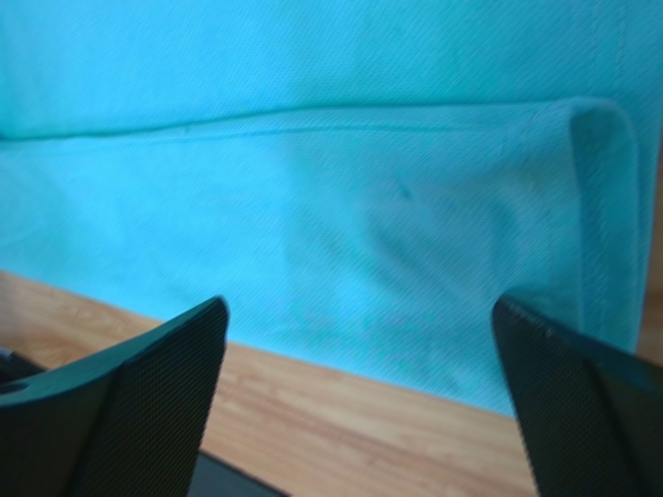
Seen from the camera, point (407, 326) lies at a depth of 16.9 centimeters.
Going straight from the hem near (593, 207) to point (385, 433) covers 13.5 centimeters.
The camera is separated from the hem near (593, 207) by 11.7 centimeters.
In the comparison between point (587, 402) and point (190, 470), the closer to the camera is point (587, 402).
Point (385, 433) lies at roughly 20.0 centimeters from the camera.
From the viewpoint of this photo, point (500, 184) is 12.9 centimeters away.
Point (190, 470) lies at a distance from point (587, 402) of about 9.6 centimeters.
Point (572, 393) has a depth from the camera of 8.8 centimeters.
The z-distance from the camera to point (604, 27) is 10.6 centimeters.
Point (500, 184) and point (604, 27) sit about 4.7 centimeters from each other.
